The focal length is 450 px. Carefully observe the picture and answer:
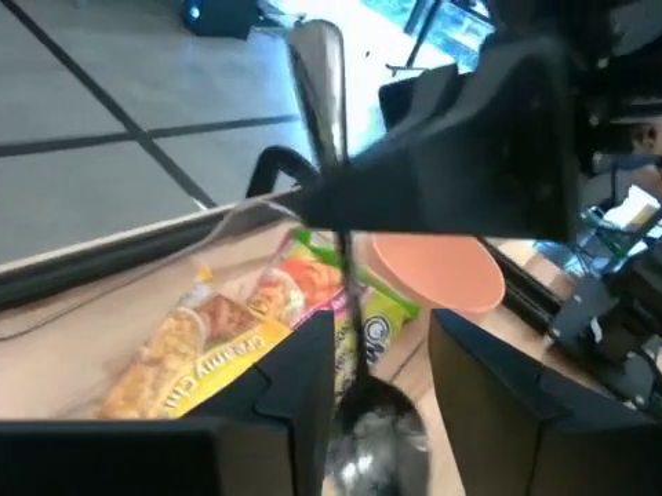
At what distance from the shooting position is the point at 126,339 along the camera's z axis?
1.122 feet

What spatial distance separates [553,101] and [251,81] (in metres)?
3.056

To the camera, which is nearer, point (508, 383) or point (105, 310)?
point (508, 383)

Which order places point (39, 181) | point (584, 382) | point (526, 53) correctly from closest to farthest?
point (526, 53) → point (584, 382) → point (39, 181)

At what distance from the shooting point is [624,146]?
0.117 meters

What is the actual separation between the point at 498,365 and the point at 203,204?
6.078 feet

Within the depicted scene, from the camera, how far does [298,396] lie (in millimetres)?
64

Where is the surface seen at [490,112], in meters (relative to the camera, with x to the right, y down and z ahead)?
(0.045, -0.038, 0.124)

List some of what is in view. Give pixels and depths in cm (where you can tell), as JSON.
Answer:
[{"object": "metal spoon", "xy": [377, 430]}, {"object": "yellow-green food packet", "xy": [221, 345], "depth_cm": 27.1}]

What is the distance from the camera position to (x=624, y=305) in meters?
0.468

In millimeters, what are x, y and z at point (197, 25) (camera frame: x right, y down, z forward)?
(-927, -1558, 3159)

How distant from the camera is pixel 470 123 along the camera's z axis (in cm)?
12.5

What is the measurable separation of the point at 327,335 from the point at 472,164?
0.235 ft

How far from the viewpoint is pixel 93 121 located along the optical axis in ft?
6.569

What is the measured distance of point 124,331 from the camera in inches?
13.65

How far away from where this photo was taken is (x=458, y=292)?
1.550 feet

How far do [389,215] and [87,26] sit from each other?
3.199m

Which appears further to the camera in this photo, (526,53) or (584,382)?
(584,382)
